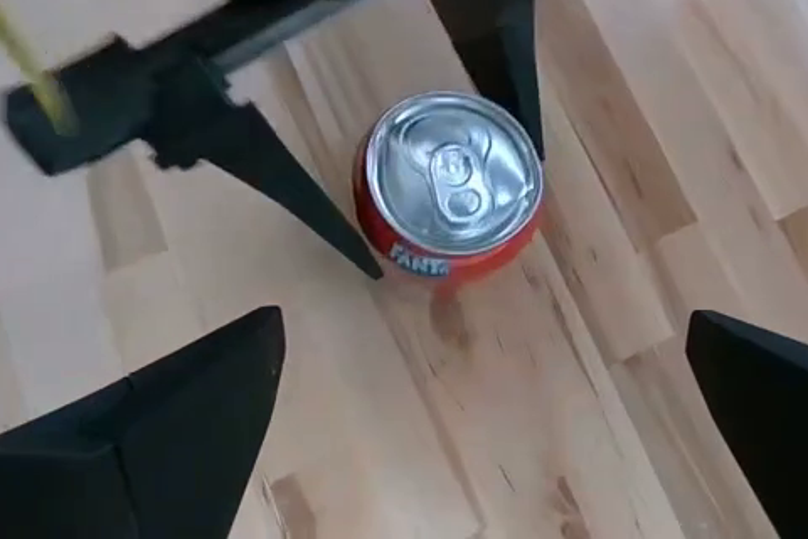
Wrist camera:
the carried can at [446, 177] from gripper fingertips	7.1 cm
